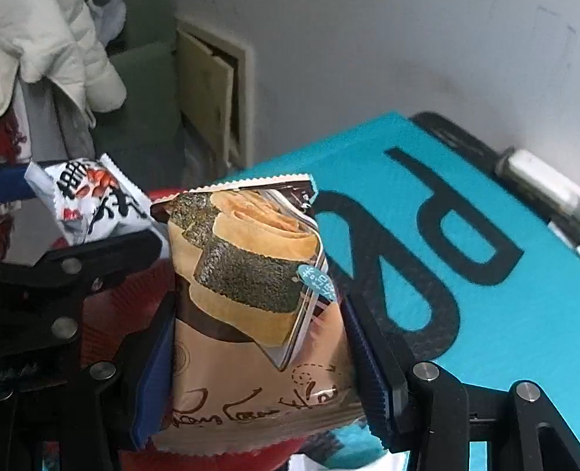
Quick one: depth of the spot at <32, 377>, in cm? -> roughly 7.6 centimeters
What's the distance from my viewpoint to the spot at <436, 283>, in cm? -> roughly 26.4 centimeters
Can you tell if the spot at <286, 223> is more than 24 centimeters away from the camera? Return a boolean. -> false
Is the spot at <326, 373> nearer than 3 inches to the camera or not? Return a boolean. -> false
